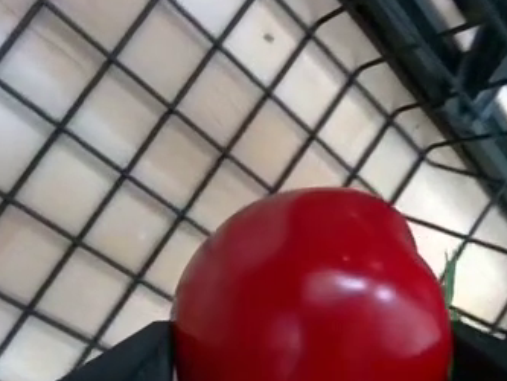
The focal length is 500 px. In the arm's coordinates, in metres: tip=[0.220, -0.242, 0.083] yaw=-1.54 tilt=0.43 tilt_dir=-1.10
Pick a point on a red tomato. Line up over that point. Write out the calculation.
Red tomato: pixel (311, 336)
Spot straight below the gripper: (318, 348)
Error right in the image ~ -0.012 m
Error up in the image ~ 0.010 m
Image right, in the arm's axes = (cos(yaw), sin(yaw)) = (cos(-1.54), sin(-1.54)) = (0.031, -1.000)
Image up, in the arm's axes = (-sin(yaw), cos(yaw)) = (1.000, 0.031)
Move = error right * image right + error up * image up = -0.012 * (0.031, -1.000) + 0.010 * (1.000, 0.031) = (0.010, 0.012) m
New position = tip + move = (0.220, -0.242) + (0.010, 0.012) = (0.230, -0.230) m
Distance to move = sqrt(0.010**2 + 0.012**2) = 0.016 m
Lined up before the move (within 0.02 m)? 0.016 < 0.02, so yes
